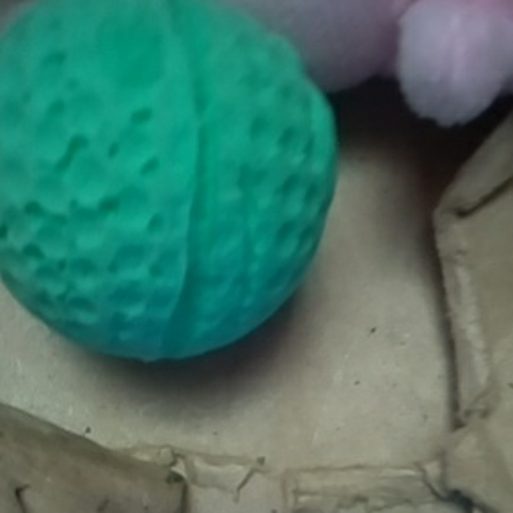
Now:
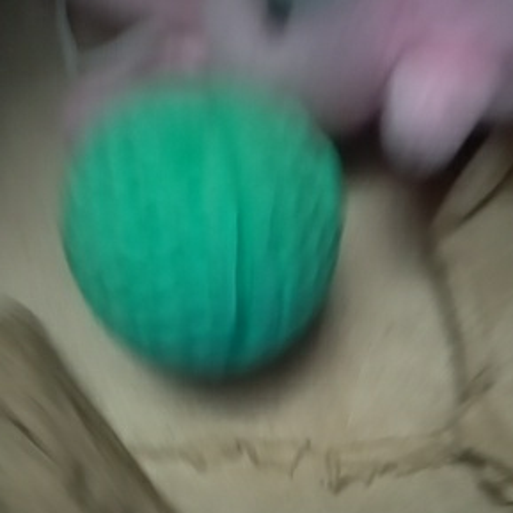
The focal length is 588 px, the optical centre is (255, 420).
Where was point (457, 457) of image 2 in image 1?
[441, 495]
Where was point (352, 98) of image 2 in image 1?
[354, 42]
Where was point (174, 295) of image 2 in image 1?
[100, 261]
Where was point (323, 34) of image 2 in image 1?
out of view
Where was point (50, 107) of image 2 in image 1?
out of view
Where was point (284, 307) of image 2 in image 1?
[249, 293]
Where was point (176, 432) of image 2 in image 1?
[103, 439]
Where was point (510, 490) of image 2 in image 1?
out of view
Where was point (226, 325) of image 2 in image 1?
[169, 309]
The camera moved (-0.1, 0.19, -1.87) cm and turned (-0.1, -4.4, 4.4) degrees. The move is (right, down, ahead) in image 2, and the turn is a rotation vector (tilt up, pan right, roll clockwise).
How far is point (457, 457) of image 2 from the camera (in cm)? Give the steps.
Same point in image 1: (441, 495)
Lens distortion: small
Without the rotation = (441, 495) rotated by (0.1, 4.4, -4.4) degrees = (497, 479)
Parallax in x = 497 - 457 = 40 px
Pixels from centre = 497 - 255 = 242 px
Depth = (focal length * move right - pixels from centre * move ahead) / parallax = (588 * (-0.1) - 242 * (-1.87)) / 40 = (-58.8 - (-452.54)) / 40 = 393.74 / 40 = 9.8 cm
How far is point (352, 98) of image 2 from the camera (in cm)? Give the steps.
Same point in image 1: (354, 42)
Lens distortion: too large to triangulate
Estimated depth ≈ 8.3 cm
